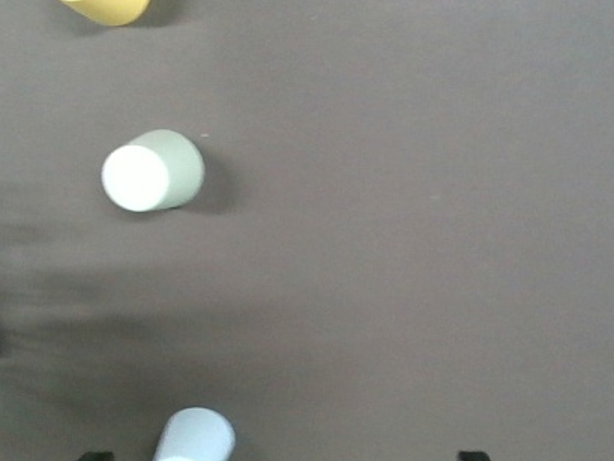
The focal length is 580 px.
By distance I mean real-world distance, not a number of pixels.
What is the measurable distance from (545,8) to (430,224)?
218 millimetres

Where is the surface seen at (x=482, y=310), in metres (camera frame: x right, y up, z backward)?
(0.180, -0.082, -0.587)

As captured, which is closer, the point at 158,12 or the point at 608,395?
the point at 158,12

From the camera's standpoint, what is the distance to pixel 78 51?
55.9 centimetres

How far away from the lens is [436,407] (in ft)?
2.012

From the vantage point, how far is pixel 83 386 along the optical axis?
0.633 meters

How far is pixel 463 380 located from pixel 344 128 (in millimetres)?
290

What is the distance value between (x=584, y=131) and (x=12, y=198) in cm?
56.4

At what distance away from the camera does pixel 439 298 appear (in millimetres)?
588

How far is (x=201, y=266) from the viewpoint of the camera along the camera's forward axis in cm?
59.6

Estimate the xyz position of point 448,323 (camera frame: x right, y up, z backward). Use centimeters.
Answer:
(14.5, -9.6, -59.2)

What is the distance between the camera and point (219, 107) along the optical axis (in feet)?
1.843

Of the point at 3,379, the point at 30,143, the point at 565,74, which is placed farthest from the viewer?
the point at 3,379

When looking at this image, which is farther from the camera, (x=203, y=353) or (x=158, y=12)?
(x=203, y=353)

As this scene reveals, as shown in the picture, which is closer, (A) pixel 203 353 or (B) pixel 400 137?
(B) pixel 400 137

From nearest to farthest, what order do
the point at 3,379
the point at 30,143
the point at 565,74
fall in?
the point at 565,74, the point at 30,143, the point at 3,379

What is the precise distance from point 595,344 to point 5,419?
0.651 metres

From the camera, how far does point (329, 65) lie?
0.548 m

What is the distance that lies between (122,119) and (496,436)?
1.671ft

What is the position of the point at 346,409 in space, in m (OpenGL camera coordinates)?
(0.043, -0.194, -0.620)

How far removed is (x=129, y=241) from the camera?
0.595 metres

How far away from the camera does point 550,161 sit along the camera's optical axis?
553 millimetres

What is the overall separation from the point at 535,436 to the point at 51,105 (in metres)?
0.604
